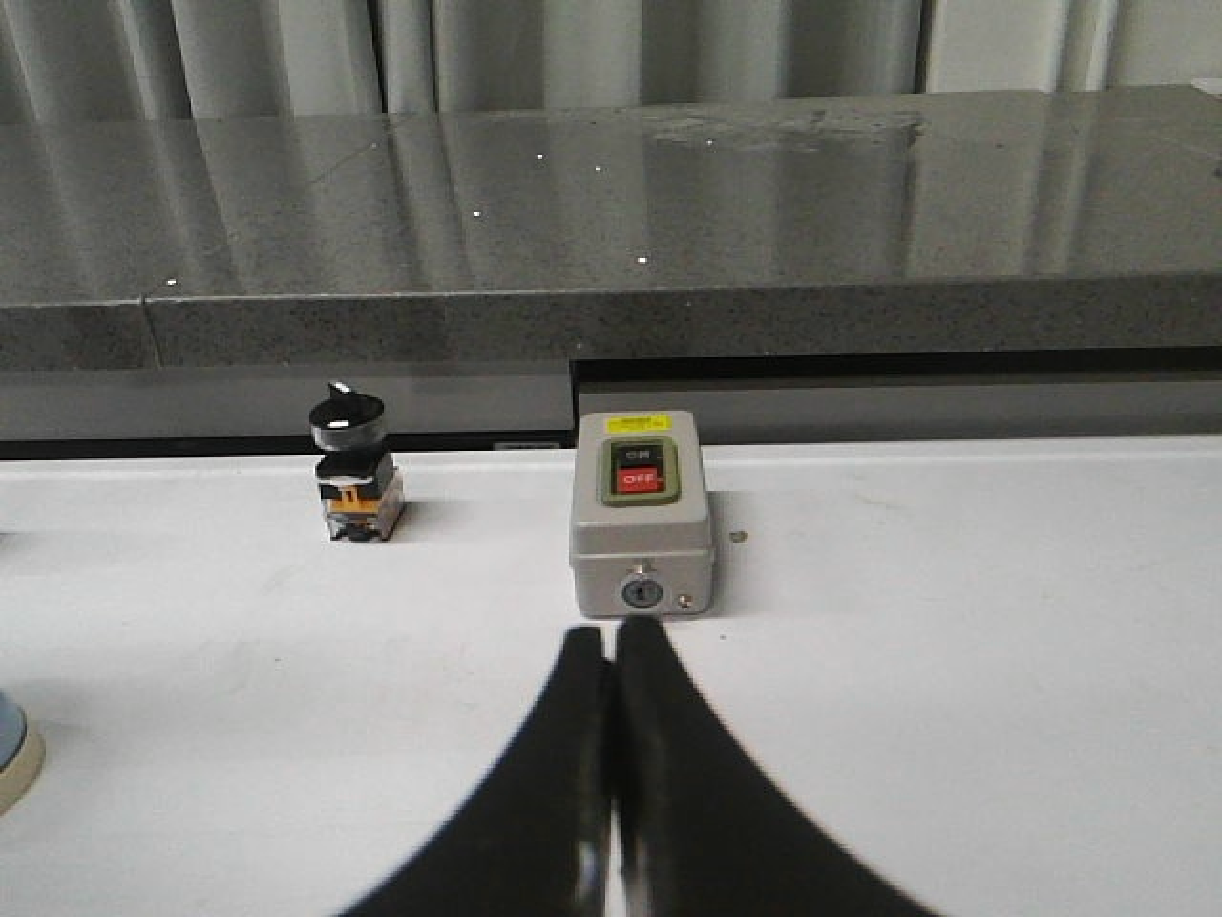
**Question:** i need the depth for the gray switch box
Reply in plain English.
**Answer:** I'd say 37.8cm.

